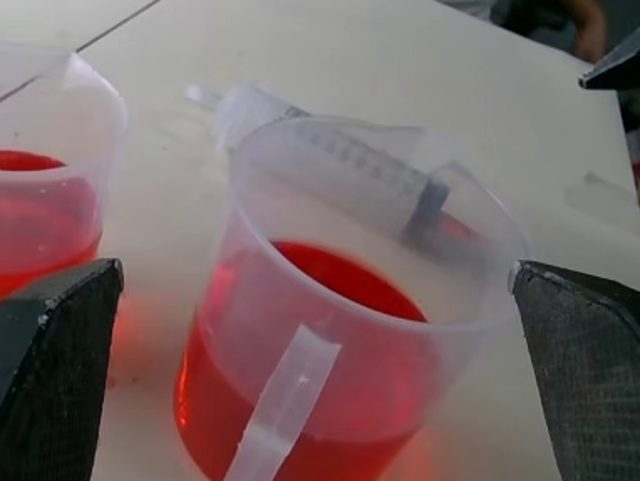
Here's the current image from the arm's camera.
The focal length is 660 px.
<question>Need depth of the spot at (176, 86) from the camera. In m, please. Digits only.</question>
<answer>0.399</answer>
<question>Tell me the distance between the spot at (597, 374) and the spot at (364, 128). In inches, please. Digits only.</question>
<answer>6.7</answer>
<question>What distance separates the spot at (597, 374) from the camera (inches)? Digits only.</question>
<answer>3.2</answer>
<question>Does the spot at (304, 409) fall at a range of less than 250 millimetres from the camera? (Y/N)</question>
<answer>Y.</answer>
